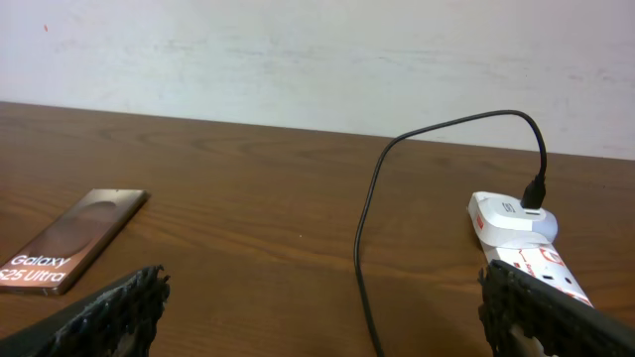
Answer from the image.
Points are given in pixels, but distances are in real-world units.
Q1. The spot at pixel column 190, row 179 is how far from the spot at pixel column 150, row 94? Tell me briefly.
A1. Straight line: 30.7 cm.

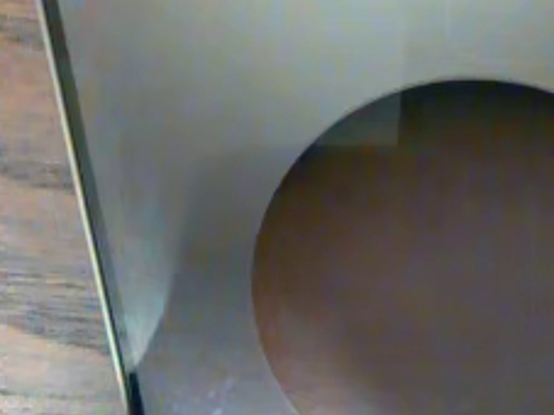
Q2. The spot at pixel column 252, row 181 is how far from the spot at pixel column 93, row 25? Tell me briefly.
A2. Straight line: 2.0 cm.

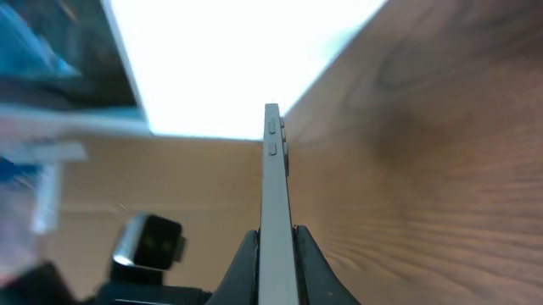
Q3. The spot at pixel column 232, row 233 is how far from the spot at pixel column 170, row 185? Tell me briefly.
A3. Straight line: 23.5 cm.

